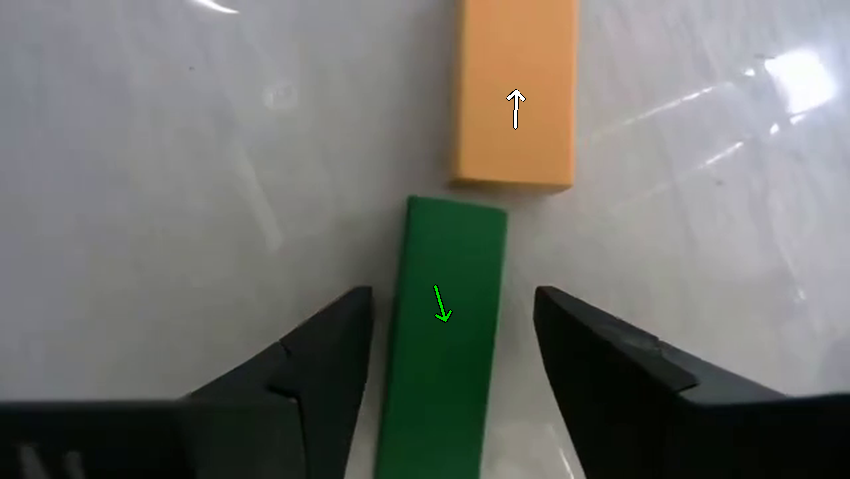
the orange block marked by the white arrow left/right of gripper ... right
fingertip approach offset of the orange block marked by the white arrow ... 7 mm
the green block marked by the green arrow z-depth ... 89 mm
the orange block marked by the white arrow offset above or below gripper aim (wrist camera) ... 52 mm up
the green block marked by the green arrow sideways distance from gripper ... 6 mm left
